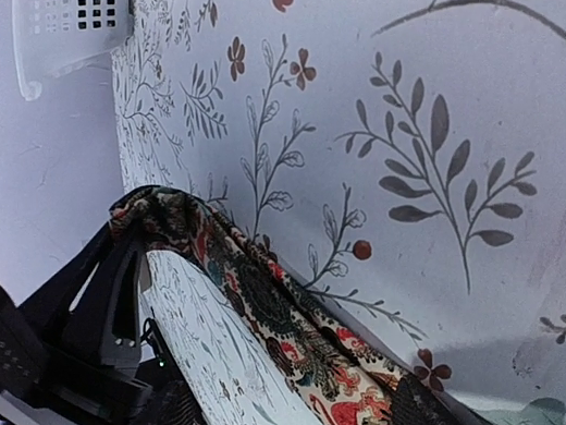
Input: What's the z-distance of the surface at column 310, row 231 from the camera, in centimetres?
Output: 12.1 cm
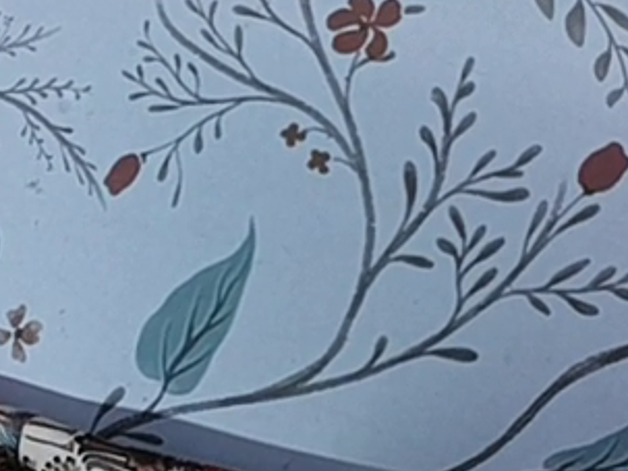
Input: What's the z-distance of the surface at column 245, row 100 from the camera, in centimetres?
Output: 12.4 cm
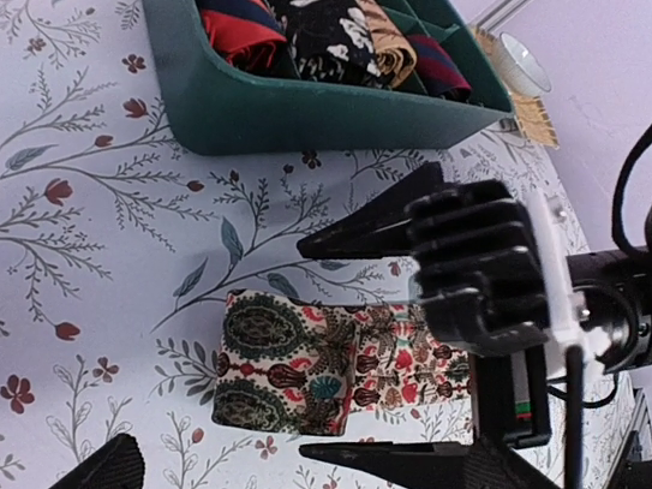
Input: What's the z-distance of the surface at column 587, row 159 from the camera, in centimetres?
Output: 59.6 cm
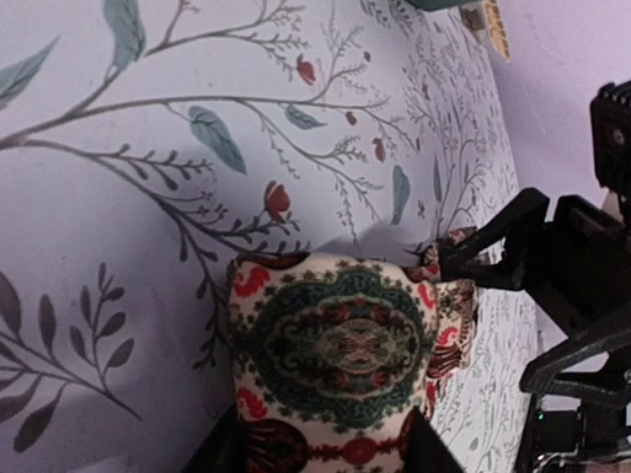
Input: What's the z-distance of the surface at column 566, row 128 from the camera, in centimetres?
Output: 55.7 cm
